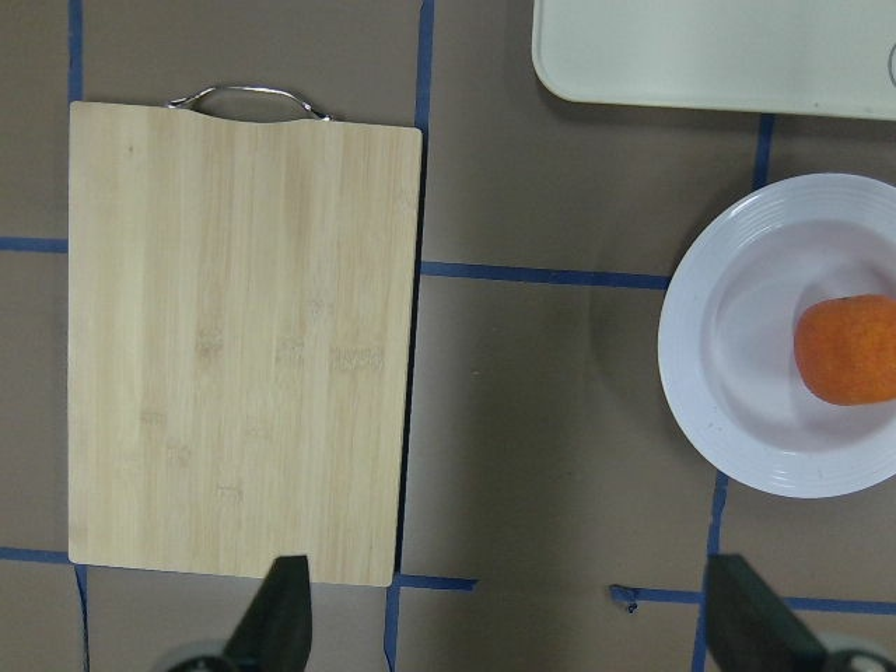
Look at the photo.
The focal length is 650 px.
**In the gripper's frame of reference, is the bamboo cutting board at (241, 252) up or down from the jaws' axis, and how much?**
up 3.3 inches

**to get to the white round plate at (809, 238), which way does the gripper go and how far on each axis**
right 9.1 inches / up 3.7 inches / forward 11.7 inches

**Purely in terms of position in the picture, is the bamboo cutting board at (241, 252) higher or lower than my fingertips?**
higher

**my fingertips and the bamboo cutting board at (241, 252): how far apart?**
about 13.7 inches

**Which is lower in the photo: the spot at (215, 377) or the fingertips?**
the fingertips

